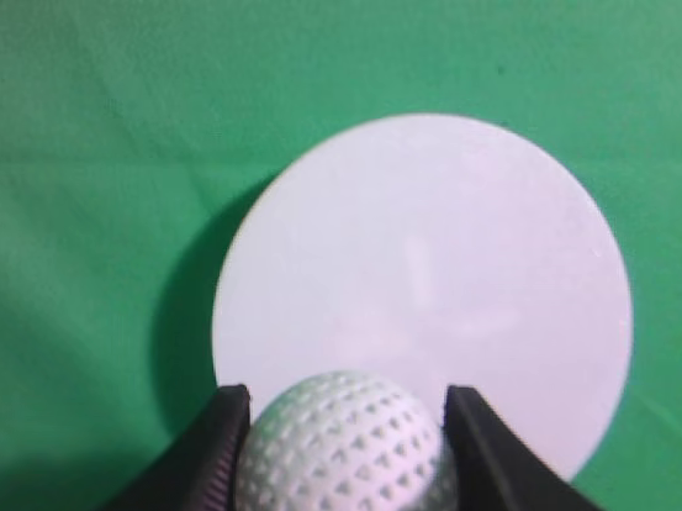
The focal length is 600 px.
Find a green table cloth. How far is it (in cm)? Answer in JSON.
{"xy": [68, 247], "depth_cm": 18.3}
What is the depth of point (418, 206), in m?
0.17
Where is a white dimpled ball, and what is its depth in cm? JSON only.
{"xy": [348, 479], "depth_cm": 9.2}
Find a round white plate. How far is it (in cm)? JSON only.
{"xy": [439, 247], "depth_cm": 17.0}
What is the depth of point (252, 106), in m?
0.18
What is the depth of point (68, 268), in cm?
18.3
